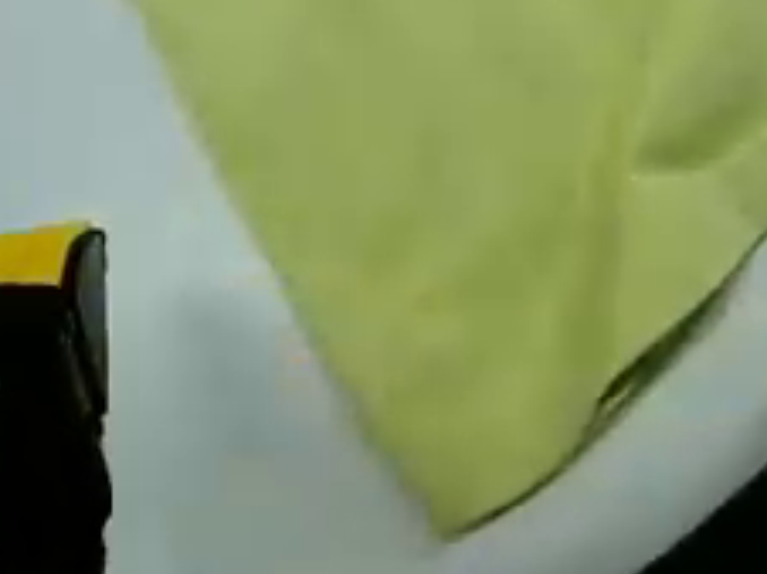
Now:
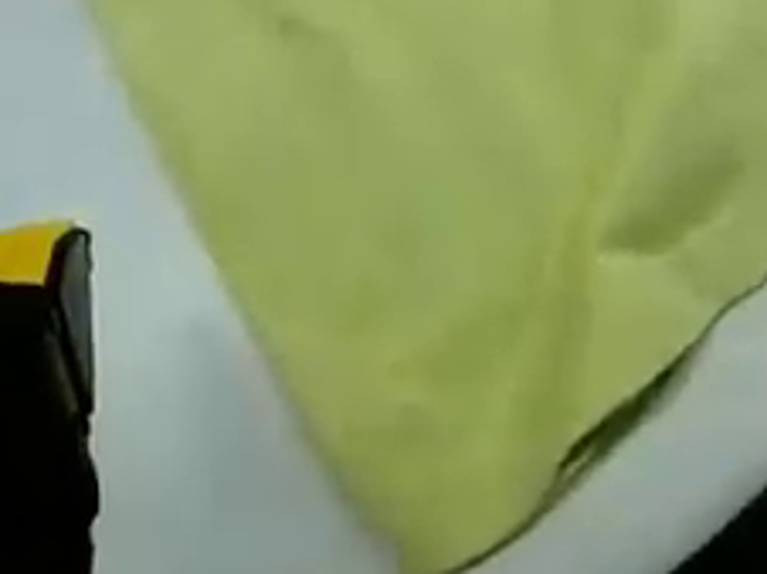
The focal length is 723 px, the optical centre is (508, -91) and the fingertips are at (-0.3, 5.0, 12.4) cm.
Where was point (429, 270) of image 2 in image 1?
[455, 190]
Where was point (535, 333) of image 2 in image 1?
[570, 256]
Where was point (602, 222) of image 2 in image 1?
[637, 137]
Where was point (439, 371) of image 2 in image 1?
[468, 300]
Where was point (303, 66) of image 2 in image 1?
out of view
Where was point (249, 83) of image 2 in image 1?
[264, 1]
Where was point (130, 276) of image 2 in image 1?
[146, 218]
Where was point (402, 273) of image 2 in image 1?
[427, 197]
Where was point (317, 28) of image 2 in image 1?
out of view
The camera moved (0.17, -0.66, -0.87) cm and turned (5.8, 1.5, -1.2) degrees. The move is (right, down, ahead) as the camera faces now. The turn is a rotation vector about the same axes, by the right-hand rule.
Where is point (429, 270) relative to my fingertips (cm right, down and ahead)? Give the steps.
In image 1: (455, 190)
Lens distortion: too large to triangulate
Depth ≈ 14.6 cm
Right of the camera ≈ -1.8 cm
Down from the camera ≈ 8.0 cm
From the fingertips = (right, down, depth) - fingertips = (-1.8, 8.0, 14.6) - (-0.3, 5.0, 12.4) = (-1.5, 3.0, 2.2) cm
Between the fingers? no
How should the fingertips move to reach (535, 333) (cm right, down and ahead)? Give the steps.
In image 1: (570, 256)
Lens distortion: too large to triangulate
Depth ≈ 13.8 cm
Right of the camera ≈ 0.6 cm
Down from the camera ≈ 9.3 cm
From the fingertips = (right, down, depth) - fingertips = (0.6, 9.3, 13.8) - (-0.3, 5.0, 12.4) = (0.9, 4.3, 1.4) cm
Between the fingers? no
